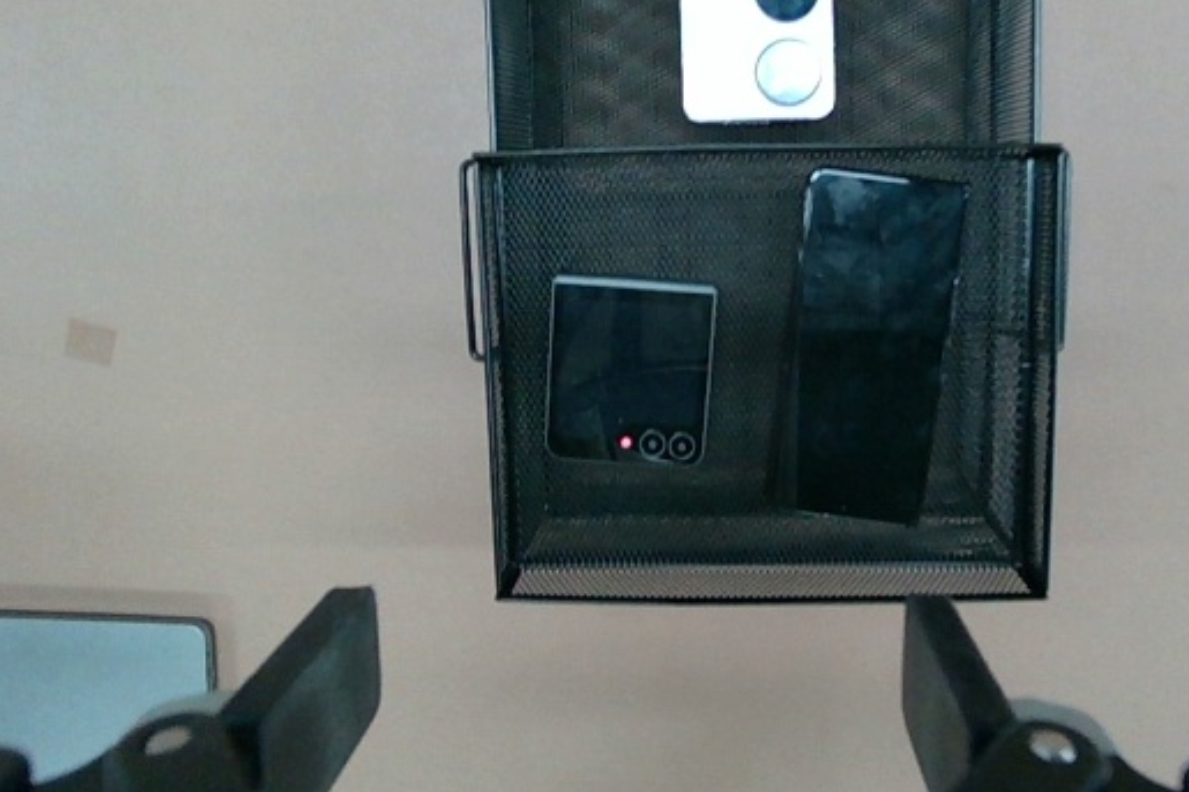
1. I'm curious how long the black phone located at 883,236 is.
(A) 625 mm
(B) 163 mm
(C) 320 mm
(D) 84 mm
B
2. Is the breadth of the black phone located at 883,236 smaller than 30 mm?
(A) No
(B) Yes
A
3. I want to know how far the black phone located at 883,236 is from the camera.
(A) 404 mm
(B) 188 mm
A
